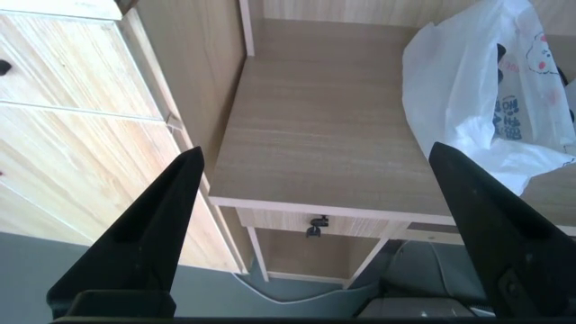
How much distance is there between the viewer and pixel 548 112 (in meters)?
0.440

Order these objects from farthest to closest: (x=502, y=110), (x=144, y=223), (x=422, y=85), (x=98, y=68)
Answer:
1. (x=502, y=110)
2. (x=422, y=85)
3. (x=98, y=68)
4. (x=144, y=223)

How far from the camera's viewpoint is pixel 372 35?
25.14 inches

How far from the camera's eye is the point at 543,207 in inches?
16.44

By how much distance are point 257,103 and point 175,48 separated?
0.201 meters

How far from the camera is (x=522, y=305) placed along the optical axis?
0.262 feet

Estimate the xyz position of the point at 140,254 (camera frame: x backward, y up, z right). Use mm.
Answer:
(-80, -24, -40)

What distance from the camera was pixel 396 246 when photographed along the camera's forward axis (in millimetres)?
1075

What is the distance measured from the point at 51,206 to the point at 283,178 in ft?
1.998

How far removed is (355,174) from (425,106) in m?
0.138

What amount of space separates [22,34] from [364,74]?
1.619ft

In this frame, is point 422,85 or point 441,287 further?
point 441,287

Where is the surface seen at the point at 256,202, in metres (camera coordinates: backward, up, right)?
(-0.415, -0.049, -0.045)

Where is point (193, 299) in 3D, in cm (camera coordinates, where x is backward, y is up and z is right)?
(-98.9, -44.0, -31.8)

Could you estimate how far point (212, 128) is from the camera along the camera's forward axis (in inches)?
19.14

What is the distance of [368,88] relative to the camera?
0.545 meters

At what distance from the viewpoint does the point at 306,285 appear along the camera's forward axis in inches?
39.52

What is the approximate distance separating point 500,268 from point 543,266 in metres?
0.016

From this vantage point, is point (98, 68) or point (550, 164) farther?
point (550, 164)

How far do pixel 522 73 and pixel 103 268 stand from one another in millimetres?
621

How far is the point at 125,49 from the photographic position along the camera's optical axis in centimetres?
27.0

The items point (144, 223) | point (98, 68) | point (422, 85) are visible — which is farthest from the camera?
point (422, 85)

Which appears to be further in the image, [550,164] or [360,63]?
[360,63]
